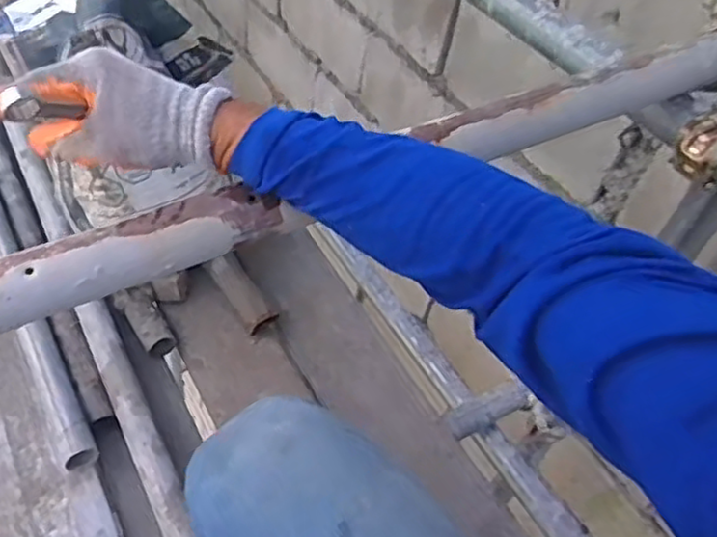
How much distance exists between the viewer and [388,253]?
45.4 centimetres

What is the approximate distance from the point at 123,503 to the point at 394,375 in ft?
1.445

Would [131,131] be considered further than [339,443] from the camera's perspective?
No

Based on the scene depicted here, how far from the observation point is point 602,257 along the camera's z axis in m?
0.377

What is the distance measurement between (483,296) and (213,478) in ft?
0.727

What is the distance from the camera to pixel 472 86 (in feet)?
4.272

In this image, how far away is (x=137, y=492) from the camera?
92.6 centimetres

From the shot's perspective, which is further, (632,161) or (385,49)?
(385,49)

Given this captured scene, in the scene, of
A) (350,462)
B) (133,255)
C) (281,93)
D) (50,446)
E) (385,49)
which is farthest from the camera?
(281,93)

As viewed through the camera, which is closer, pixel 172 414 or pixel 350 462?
pixel 350 462

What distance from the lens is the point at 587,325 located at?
0.377 m

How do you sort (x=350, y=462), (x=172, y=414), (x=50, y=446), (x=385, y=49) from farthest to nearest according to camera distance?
(x=385, y=49) → (x=172, y=414) → (x=50, y=446) → (x=350, y=462)

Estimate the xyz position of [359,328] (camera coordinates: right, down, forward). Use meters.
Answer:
(-0.002, 0.096, 1.132)

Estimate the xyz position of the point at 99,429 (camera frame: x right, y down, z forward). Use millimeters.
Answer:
(-370, 231, 957)

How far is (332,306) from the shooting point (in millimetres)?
1140

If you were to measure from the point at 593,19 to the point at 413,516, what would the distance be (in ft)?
2.619

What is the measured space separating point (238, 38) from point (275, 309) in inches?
46.90

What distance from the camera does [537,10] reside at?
2.598 feet

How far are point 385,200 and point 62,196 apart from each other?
73.0cm

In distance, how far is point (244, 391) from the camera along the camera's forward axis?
1.008 metres

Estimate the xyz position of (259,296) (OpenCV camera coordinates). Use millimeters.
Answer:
(-157, 44, 1075)

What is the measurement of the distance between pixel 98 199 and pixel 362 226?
63.0 centimetres

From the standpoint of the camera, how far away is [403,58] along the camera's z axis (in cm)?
142.5
